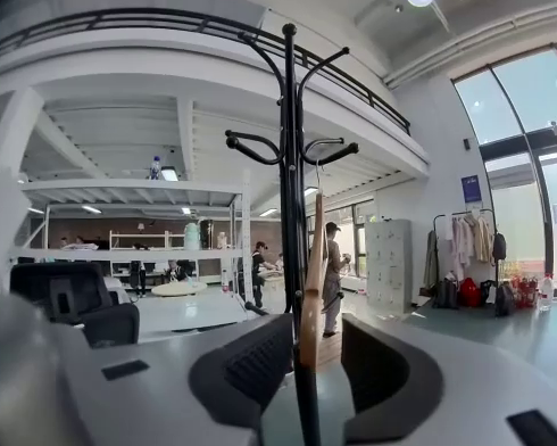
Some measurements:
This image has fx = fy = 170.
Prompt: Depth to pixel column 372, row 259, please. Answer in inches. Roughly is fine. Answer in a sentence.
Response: Seen from the camera, pixel column 372, row 259 lies at a depth of 126 inches.

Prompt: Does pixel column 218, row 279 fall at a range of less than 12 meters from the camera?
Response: Yes.

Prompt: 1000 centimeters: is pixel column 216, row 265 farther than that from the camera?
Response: No.

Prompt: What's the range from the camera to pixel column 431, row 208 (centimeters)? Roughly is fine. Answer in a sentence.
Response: The camera sees pixel column 431, row 208 at a depth of 236 centimeters.

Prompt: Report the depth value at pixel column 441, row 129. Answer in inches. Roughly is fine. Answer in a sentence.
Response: In this image, the depth of pixel column 441, row 129 is roughly 82 inches.

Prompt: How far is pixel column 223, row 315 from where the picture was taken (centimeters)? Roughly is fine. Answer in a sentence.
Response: The distance between the lens and pixel column 223, row 315 is 104 centimeters.

